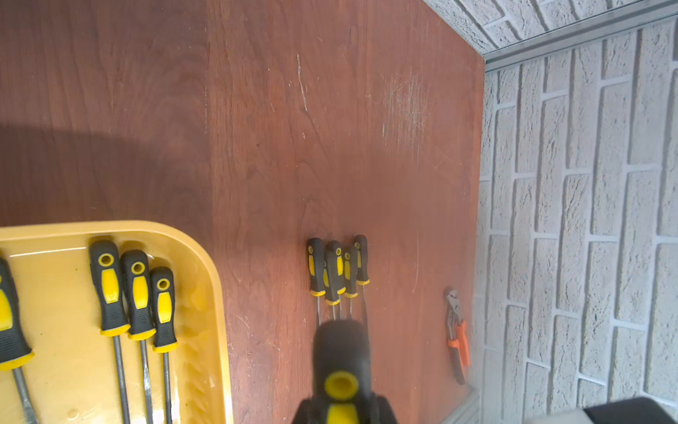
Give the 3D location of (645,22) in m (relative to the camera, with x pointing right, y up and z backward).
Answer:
(0.524, 0.301, -0.527)

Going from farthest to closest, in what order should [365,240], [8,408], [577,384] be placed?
[577,384] → [365,240] → [8,408]

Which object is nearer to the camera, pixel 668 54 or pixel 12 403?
pixel 12 403

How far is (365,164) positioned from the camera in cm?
41.3

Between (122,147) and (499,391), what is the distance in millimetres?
843

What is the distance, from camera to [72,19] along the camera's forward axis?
0.213m

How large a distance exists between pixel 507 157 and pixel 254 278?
0.636 m

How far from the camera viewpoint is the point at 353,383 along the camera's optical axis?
76mm

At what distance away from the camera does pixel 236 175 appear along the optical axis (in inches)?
11.35

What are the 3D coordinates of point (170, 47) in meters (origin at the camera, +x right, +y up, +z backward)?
(-0.133, 0.121, -0.252)

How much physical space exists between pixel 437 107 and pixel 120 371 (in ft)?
1.799

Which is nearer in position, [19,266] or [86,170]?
[19,266]

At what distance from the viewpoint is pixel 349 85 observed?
1.277ft

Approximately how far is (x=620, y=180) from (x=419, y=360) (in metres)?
0.484

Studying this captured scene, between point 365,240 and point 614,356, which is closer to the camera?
point 365,240

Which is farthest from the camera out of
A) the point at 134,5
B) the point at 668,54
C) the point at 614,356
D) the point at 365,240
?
the point at 614,356

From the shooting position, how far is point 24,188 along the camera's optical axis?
19.4cm

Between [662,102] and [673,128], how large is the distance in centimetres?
4.5

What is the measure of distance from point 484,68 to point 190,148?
0.659 meters

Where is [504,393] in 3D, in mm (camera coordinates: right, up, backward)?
(394, -404, -685)

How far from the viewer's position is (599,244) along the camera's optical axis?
22.45 inches

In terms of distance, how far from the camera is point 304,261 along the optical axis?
0.343 meters

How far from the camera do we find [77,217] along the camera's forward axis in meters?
0.210
